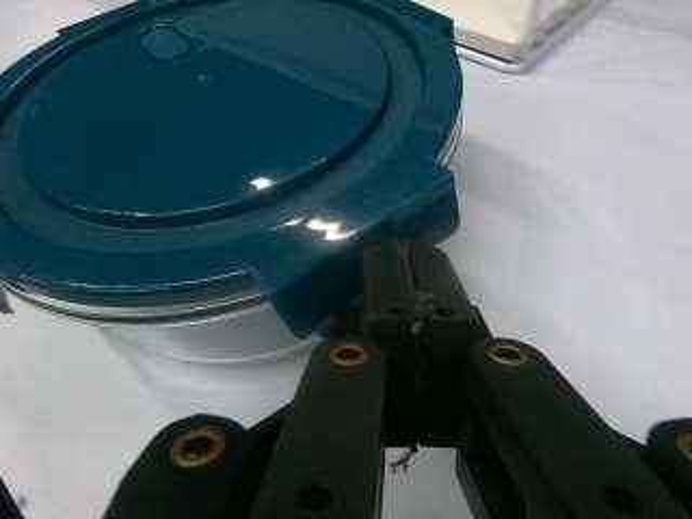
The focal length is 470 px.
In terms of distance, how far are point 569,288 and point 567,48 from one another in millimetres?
158

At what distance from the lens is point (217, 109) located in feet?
0.413

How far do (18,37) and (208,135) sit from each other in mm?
307

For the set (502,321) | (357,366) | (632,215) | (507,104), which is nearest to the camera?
(357,366)

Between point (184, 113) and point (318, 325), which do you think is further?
point (184, 113)

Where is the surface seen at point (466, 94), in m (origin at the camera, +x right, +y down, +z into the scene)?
(0.061, -0.084, 0.238)

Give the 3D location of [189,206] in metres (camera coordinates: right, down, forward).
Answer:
(-0.032, -0.011, 0.097)

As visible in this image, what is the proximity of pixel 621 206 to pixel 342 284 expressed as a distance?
0.145m

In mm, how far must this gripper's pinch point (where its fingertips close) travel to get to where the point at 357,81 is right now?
58

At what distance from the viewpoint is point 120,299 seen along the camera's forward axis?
0.291 ft

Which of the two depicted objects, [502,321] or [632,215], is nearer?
[502,321]

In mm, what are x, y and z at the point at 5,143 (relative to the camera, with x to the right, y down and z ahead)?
(-96, -32, 132)

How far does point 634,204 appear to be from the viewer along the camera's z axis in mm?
184

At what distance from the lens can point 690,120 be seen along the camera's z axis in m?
0.210

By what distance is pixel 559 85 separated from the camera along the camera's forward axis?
234 millimetres

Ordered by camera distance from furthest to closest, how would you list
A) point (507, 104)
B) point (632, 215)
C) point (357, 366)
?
1. point (507, 104)
2. point (632, 215)
3. point (357, 366)

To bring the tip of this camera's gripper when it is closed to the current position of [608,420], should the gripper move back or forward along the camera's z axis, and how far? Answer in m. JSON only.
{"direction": "forward", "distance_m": 0.020}

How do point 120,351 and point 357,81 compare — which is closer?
point 357,81

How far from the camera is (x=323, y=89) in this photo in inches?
4.89

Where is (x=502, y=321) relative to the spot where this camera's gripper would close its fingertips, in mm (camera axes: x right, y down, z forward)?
(42, 12, 45)

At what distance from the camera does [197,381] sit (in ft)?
0.510

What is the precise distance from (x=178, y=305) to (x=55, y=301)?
0.026 meters

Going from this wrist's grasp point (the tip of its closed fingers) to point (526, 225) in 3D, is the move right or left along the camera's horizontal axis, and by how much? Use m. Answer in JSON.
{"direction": "right", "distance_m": 0.060}

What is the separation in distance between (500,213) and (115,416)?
157 mm

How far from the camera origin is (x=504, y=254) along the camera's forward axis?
0.575ft

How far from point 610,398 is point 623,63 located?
18.6 centimetres

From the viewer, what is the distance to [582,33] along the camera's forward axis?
25.7 centimetres
